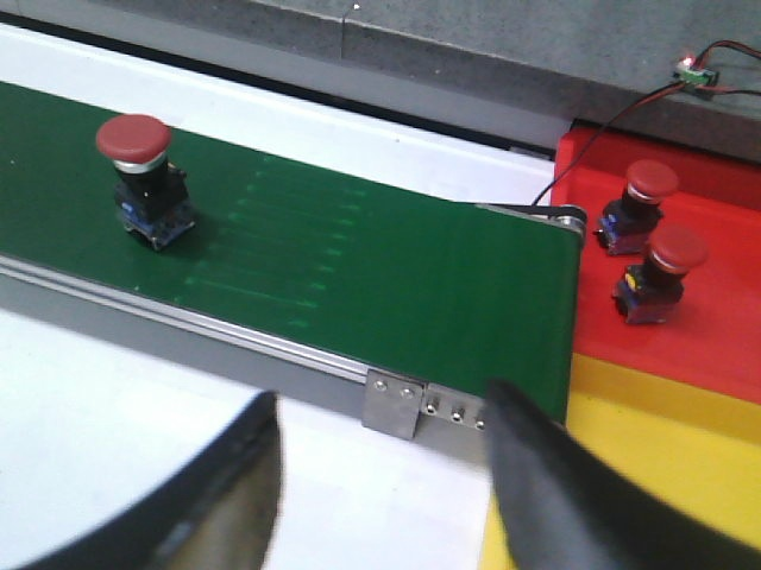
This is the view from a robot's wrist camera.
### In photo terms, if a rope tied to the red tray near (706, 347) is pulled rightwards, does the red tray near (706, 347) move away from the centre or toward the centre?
away from the centre

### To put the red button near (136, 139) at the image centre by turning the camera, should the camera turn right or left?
left

